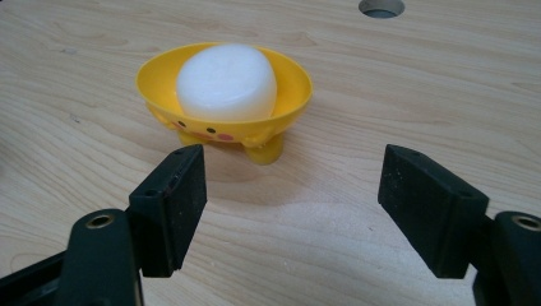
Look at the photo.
Q1. Depth reading at the bowl @ (291, 89)? Use a full sentence.
A1. Seen from the camera, the bowl @ (291, 89) lies at a depth of 192mm.

Q2. Of the spot at (375, 43) and the spot at (396, 254), which has the smaller depth? Use a full sentence.
A2. Checking the spot at (375, 43) against the spot at (396, 254), the one with less depth is the spot at (396, 254).

Q3. what is distance of the spot at (255, 176) to the camera
Tell me briefly.
A3. The spot at (255, 176) appears at a camera distance of 204mm.

Q4. Does the gap between the lens and the spot at (505, 143) exceed 470mm? Answer yes or no.
A4. No

Q5. For the log: distance between the bowl @ (291, 89) and the spot at (54, 213)? Tell me briefly.
A5. From the bowl @ (291, 89) to the spot at (54, 213) it is 197mm.

